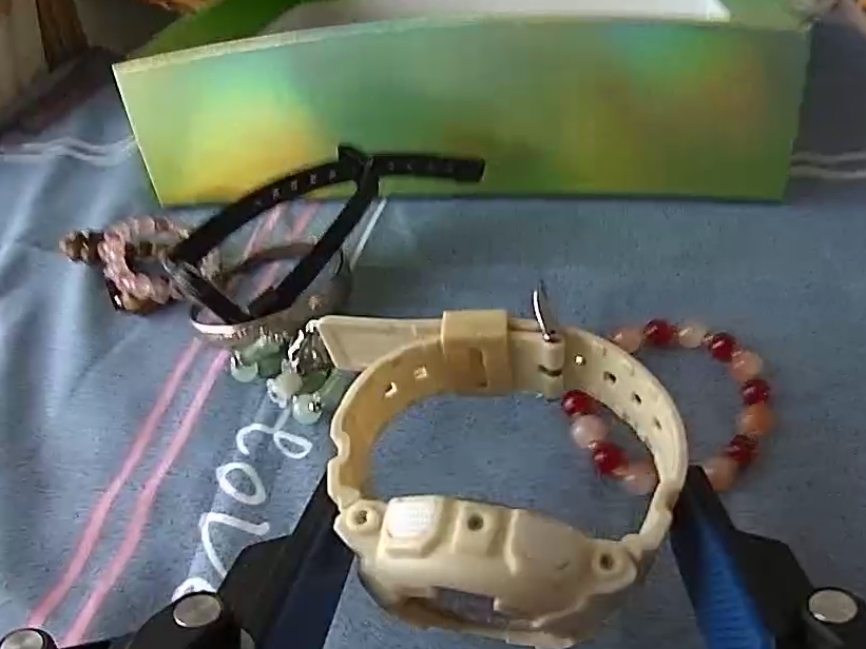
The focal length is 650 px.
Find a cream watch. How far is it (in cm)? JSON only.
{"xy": [518, 576], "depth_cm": 8.7}
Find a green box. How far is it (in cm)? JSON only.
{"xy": [582, 62], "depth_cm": 21.0}
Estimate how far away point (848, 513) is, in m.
0.140
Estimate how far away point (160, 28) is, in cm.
53.0
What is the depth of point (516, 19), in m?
0.202
